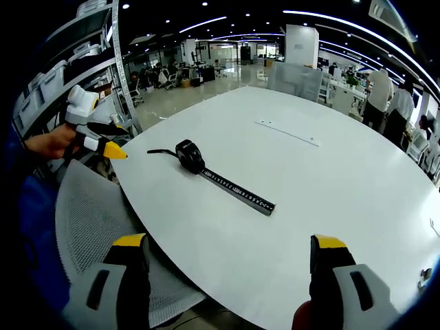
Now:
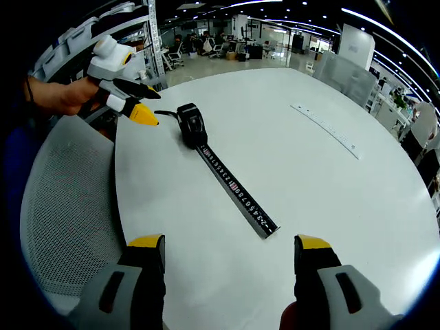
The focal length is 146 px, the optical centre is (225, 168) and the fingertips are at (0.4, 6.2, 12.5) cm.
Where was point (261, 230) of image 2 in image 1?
[265, 210]
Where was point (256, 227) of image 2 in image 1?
[262, 210]
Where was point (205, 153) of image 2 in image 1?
[207, 174]
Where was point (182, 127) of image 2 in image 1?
[183, 159]
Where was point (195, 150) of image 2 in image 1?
[198, 174]
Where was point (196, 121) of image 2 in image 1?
[196, 152]
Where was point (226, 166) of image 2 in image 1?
[225, 179]
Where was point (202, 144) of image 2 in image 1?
[202, 169]
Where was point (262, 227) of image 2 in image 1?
[265, 208]
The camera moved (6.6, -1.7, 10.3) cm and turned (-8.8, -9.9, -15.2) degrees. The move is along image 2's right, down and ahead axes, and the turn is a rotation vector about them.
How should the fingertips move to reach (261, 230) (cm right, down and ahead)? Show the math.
In image 1: (265, 210)
Lens distortion: small
Corrected for the turn = (265, 210) rotated by (8.8, 9.9, 15.2) degrees = (281, 201)
Parallax in y = 201 - 230 = -29 px
Pixels from centre = 201 - 168 = 33 px
Depth = (focal length × move down - pixels from centre × move ahead) / parallax = (146 × (-1.7) - 33 × 10.3) / (-29) = (-248.2 - 339.9) / (-29) = -588.1 / (-29) = 20.3 cm
Right of the camera ≈ 5.4 cm
Down from the camera ≈ 9.3 cm
From the fingertips = (right, down, depth) - fingertips = (5.4, 9.3, 20.3) - (0.4, 6.2, 12.5) = (5.0, 3.1, 7.8) cm
If I closed now, would that point be between the fingertips? no
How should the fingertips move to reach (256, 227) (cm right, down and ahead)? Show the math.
In image 1: (262, 210)
Lens distortion: small
Corrected for the turn = (262, 210) rotated by (8.8, 9.9, 15.2) degrees = (278, 200)
Parallax in y = 200 - 227 = -27 px
Pixels from centre = 200 - 168 = 32 px
Depth = (focal length × move down - pixels from centre × move ahead) / parallax = (146 × (-1.7) - 32 × 10.3) / (-27) = (-248.2 - 329.6) / (-27) = -577.8 / (-27) = 21.4 cm
Right of the camera ≈ 4.9 cm
Down from the camera ≈ 9.4 cm
From the fingertips = (right, down, depth) - fingertips = (4.9, 9.4, 21.4) - (0.4, 6.2, 12.5) = (4.5, 3.2, 8.9) cm
If I closed now, would that point be between the fingertips? no
